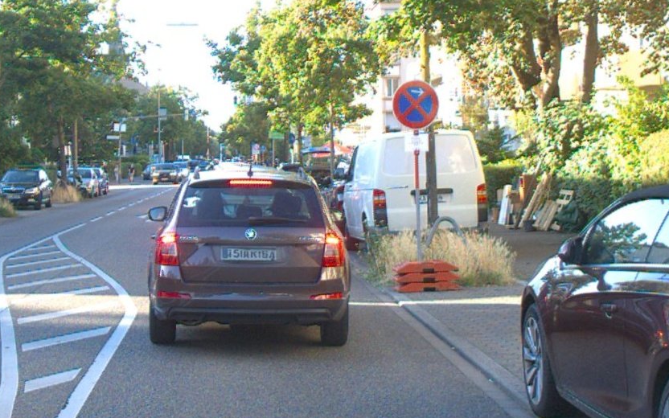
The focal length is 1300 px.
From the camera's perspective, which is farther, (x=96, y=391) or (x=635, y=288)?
(x=96, y=391)

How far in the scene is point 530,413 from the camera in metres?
8.39

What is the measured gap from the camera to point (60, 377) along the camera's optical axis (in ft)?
30.7

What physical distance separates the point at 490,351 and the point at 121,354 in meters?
3.04

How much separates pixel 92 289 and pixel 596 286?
9960mm

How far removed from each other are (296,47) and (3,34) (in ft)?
40.2

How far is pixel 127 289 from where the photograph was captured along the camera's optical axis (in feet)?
52.6

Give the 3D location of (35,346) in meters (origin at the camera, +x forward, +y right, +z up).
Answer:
(10.81, -2.51, -1.10)

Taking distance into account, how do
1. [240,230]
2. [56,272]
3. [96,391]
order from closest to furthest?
[96,391] → [240,230] → [56,272]

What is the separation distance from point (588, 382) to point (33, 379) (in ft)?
12.6

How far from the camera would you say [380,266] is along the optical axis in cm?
1797

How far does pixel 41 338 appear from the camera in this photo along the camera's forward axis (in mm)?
11406

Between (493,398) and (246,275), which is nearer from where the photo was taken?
(493,398)

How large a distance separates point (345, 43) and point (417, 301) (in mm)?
21438

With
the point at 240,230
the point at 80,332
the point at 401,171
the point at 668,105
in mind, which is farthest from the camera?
the point at 668,105

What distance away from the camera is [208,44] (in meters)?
67.9

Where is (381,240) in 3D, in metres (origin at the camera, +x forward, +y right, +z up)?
(17.99, 0.64, -0.41)

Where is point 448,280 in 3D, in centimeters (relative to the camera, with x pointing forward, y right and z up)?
(1612, 139, -83)

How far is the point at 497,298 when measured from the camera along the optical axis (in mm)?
14766

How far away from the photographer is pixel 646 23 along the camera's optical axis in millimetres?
26436

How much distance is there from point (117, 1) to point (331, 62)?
22.5 metres

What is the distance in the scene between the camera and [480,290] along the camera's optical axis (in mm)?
15873

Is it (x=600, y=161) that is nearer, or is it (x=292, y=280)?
(x=292, y=280)
